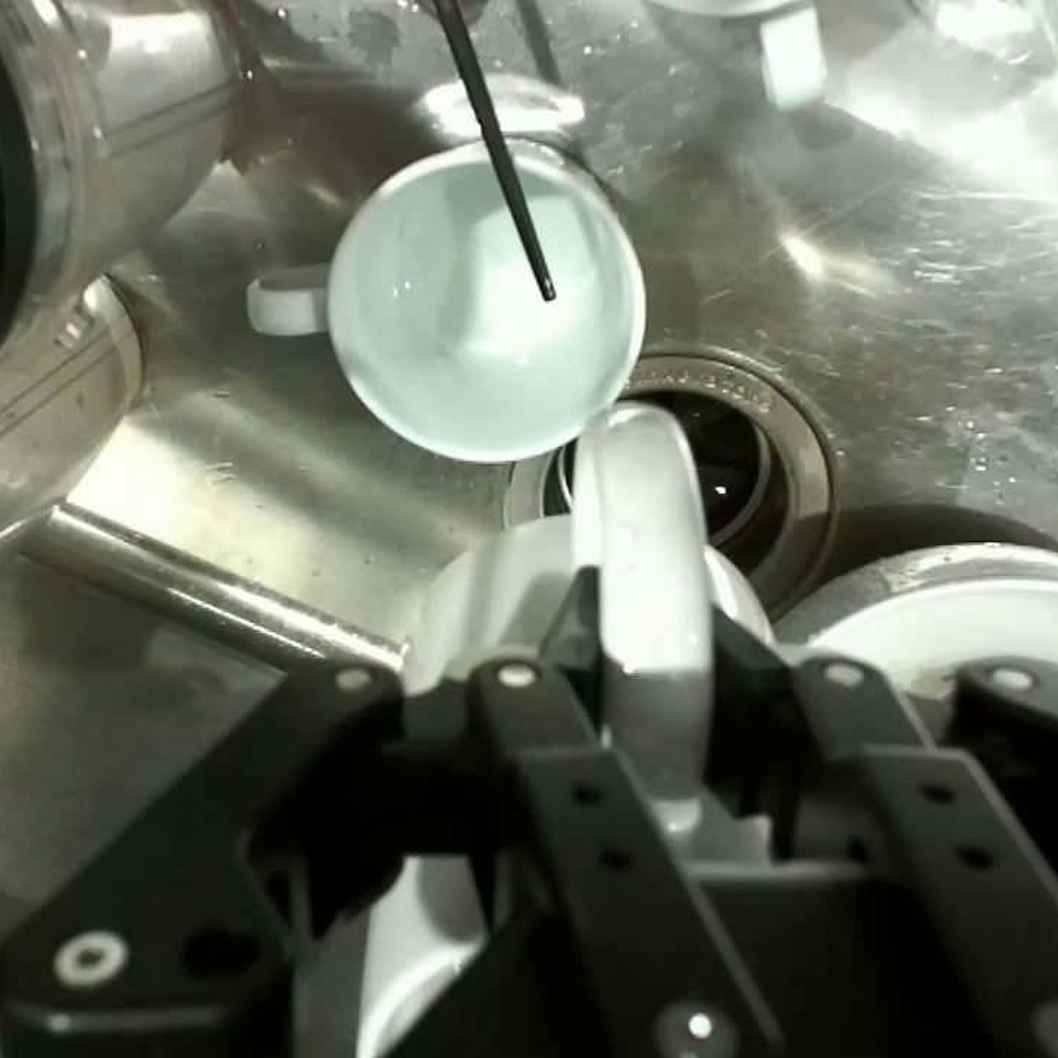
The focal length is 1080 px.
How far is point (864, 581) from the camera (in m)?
0.347
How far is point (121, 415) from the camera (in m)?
0.377
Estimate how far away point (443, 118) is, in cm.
34.3
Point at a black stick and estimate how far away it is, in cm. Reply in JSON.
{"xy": [504, 159], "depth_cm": 27.3}
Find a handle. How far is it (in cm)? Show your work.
Location: (288, 313)
Edges: (247, 300), (325, 300)
Apparent size = 325 - 247 = 78 px
True size ≈ 2.4 cm
Depth = focal length * true size / apparent size = 1080 * 2.4 / 78 = 33.2 cm
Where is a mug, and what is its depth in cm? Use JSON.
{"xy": [484, 369], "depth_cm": 35.2}
